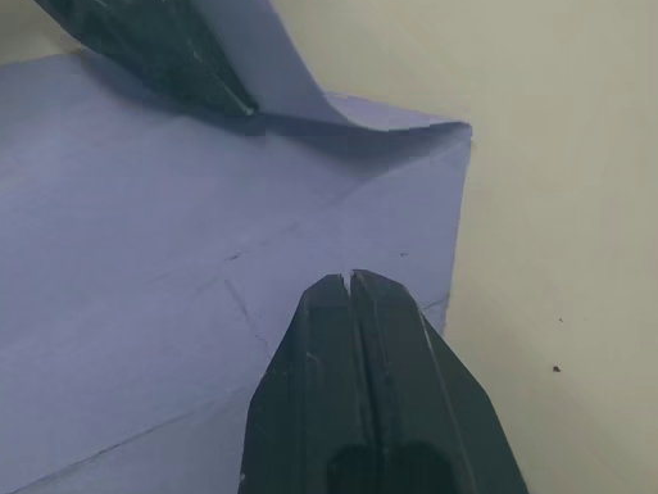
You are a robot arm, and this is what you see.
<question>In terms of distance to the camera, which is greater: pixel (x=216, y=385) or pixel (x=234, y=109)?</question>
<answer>pixel (x=234, y=109)</answer>
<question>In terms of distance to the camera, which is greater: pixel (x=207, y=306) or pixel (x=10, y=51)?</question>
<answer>pixel (x=10, y=51)</answer>
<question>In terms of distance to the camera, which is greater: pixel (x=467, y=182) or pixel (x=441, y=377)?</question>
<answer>pixel (x=467, y=182)</answer>
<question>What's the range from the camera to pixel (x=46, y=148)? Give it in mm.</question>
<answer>117 mm</answer>
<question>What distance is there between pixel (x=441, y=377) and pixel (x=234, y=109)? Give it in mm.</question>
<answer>75 mm</answer>
